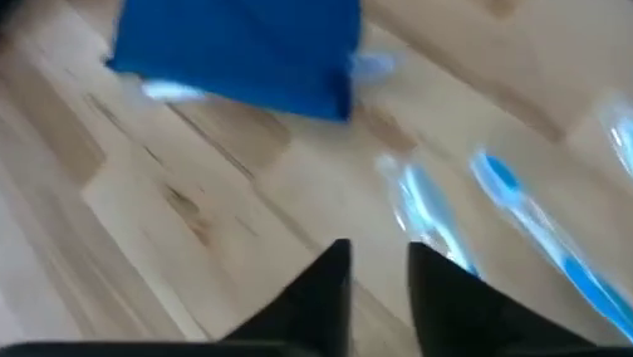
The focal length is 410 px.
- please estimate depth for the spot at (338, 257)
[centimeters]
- I'd estimate 9.3 centimeters.
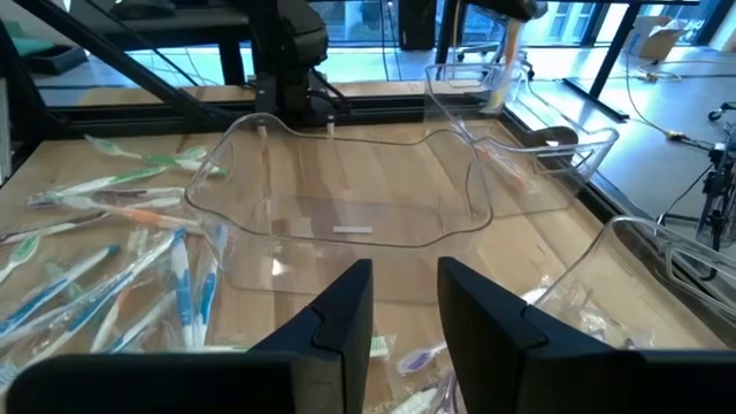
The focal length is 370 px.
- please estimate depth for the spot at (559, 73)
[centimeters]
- I'd estimate 334.0 centimeters.
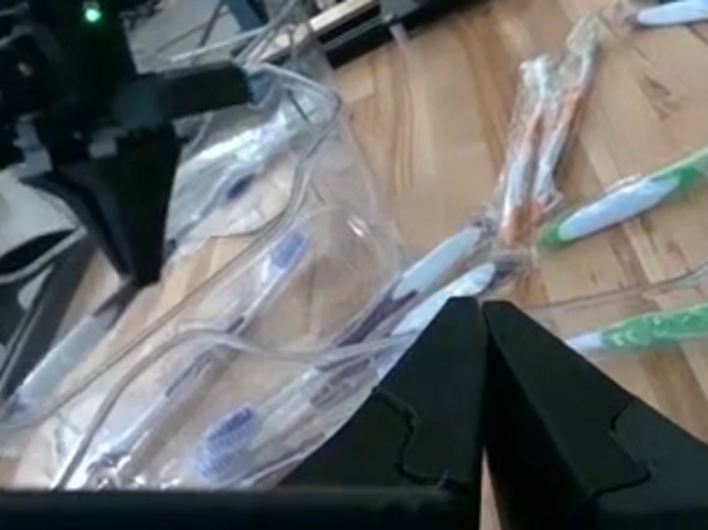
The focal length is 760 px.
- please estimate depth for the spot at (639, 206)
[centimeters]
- I'd estimate 35.7 centimeters.
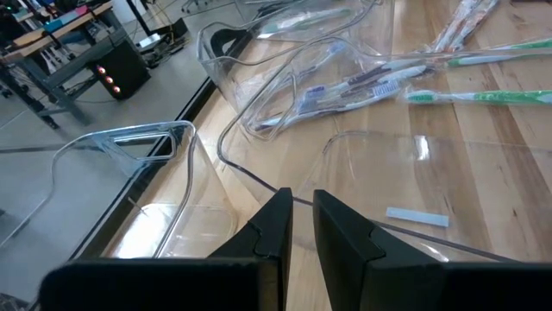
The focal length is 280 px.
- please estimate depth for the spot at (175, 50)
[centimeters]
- I'd estimate 416.9 centimeters.
